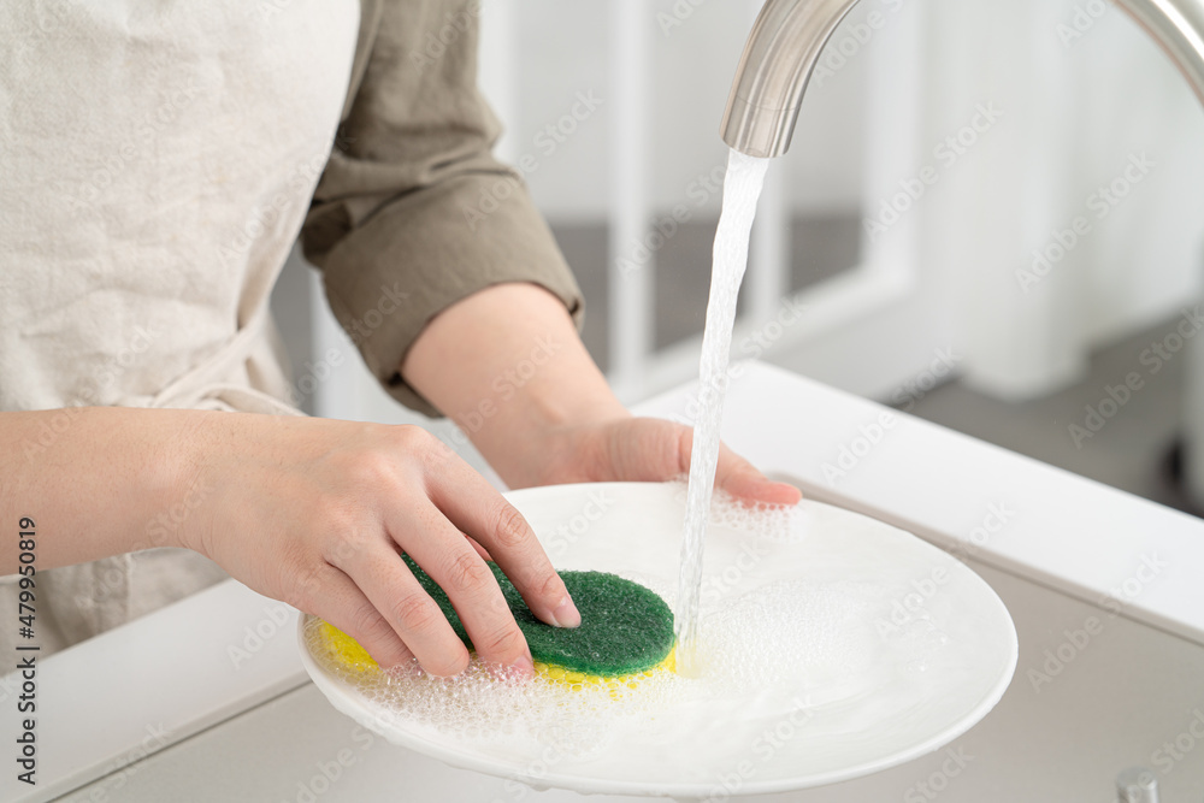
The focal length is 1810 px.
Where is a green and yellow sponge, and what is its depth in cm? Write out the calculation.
Position in the image: (565, 651)
Opposite edges: (322, 627), (671, 632)
Apparent size = sqrt((671 - 322)**2 + (632 - 627)**2) = 349 px
Actual size ~ 12.5 cm
Distance from the camera = focal length * actual size / apparent size = 1810 * 12.5 / 349 = 64.8 cm
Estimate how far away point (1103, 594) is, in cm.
75.5
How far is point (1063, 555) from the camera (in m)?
0.784
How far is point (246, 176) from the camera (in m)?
0.821
